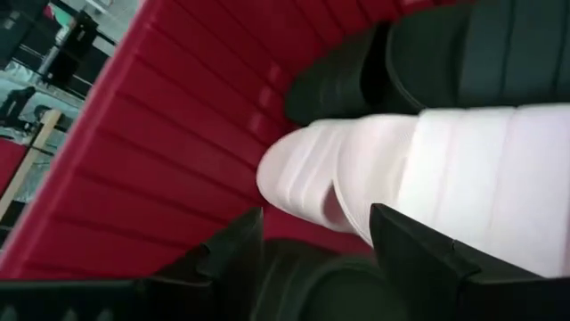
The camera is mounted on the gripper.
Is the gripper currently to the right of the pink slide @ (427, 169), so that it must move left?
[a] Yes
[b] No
[b] No
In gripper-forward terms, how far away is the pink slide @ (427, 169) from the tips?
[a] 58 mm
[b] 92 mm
[a] 58 mm
